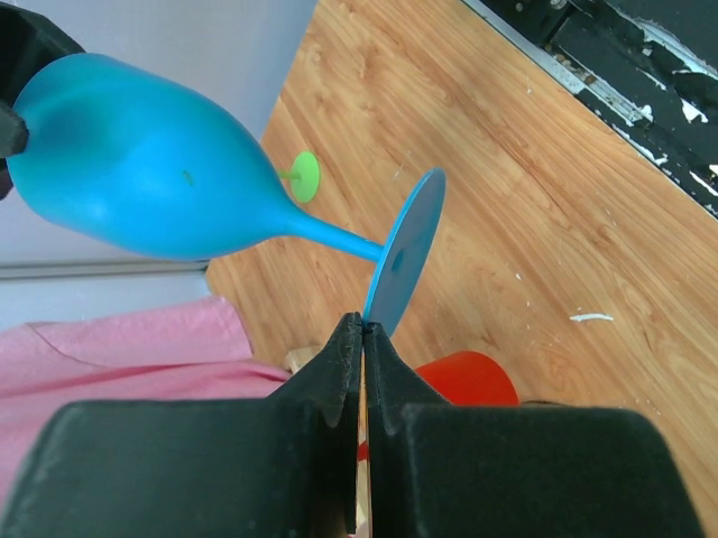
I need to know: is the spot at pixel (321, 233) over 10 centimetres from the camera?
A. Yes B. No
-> A.
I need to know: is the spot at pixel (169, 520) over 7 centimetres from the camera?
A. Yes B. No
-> B.
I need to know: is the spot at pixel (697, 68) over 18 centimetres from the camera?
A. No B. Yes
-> B.
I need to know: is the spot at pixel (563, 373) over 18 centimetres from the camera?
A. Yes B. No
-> A.
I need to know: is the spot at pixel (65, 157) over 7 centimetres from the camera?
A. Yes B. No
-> A.
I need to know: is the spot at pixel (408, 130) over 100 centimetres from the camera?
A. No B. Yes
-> A.
